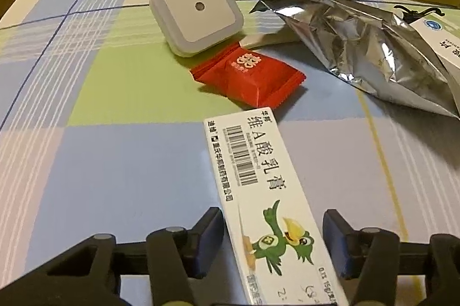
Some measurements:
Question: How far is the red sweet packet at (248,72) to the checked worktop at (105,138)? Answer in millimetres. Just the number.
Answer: 107

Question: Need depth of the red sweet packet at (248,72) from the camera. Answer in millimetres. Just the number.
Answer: 212

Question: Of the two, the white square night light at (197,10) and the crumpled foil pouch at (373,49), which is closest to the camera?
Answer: crumpled foil pouch

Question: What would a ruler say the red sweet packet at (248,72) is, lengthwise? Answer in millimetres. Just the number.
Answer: 63

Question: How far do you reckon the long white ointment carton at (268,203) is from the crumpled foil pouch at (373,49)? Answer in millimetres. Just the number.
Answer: 125

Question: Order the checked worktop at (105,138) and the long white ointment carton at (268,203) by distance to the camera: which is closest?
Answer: long white ointment carton

